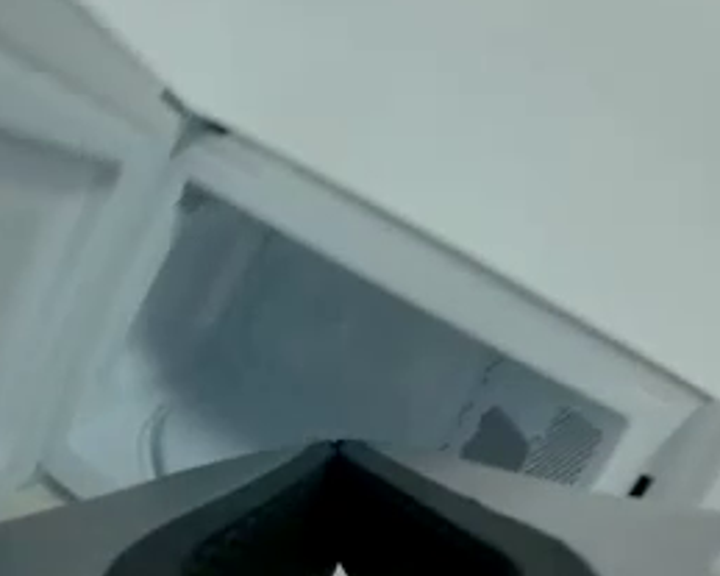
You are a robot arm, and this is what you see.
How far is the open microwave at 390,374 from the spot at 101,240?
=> 34.4 centimeters
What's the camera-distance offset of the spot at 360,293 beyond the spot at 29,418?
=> 27.4 centimeters
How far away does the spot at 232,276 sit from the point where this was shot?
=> 44.0 centimeters
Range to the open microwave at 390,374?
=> 46.1 centimeters
